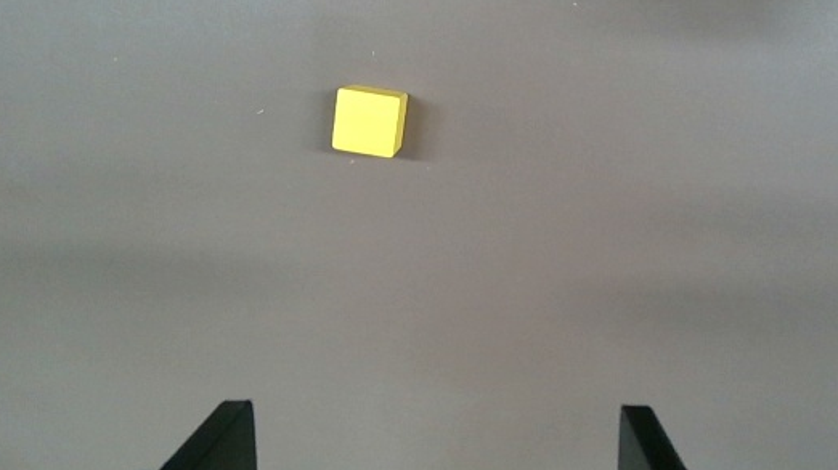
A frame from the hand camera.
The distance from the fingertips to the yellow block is 358 mm.
